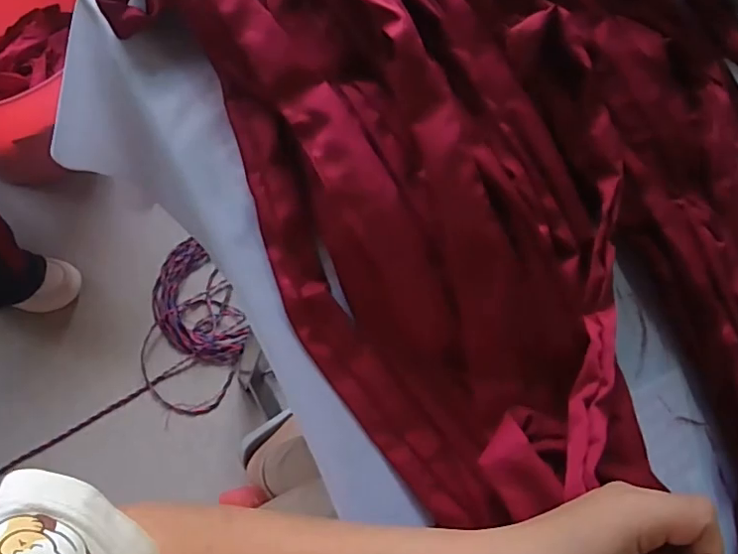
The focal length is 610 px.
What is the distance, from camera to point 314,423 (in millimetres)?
371

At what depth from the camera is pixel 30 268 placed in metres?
0.96

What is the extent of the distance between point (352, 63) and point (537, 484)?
0.28m

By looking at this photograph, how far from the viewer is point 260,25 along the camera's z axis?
1.250 feet

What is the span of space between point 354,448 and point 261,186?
176mm

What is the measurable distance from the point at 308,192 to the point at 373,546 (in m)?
0.22

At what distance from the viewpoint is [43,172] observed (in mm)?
1057

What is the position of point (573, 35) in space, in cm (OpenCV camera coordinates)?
(17.2, -18.7, 43.6)

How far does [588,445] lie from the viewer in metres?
0.33

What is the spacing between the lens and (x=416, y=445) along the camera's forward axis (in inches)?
14.66

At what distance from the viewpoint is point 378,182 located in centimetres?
36.1

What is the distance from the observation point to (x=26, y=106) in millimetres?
1103

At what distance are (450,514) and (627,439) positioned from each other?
0.14 m

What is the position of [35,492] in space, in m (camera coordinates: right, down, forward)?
(-0.120, 0.079, 0.189)

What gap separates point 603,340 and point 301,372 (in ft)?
0.66

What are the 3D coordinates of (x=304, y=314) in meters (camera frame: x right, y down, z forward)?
(-0.040, 0.023, 0.375)

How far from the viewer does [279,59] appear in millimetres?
373

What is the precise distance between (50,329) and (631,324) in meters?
1.01
